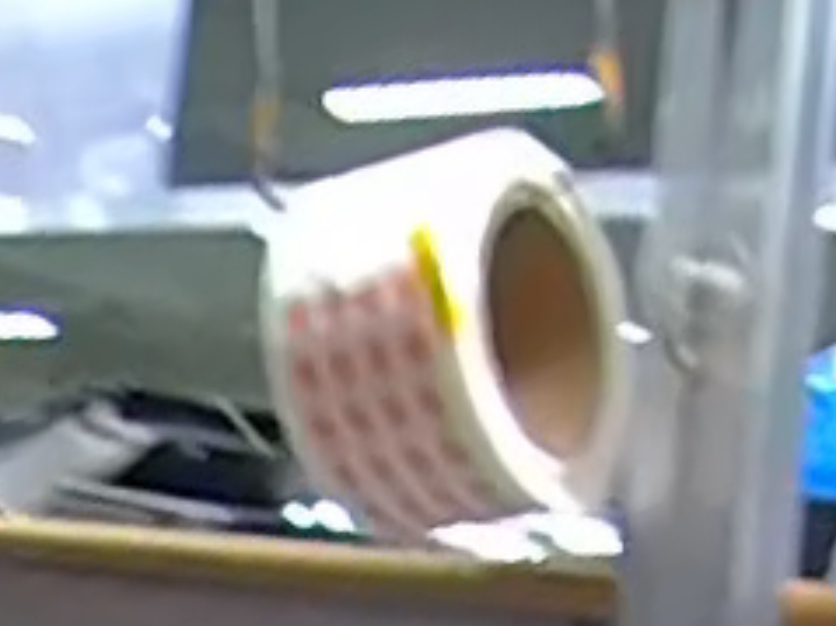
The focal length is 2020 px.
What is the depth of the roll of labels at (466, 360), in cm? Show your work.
Endpoints: (428, 146), (428, 538)
Actual size ~ 12.6 cm
Size in the image = 538 - 146 = 392 px
Depth = focal length * actual size / size in the image = 2020 * 12.6 / 392 = 64.9 cm
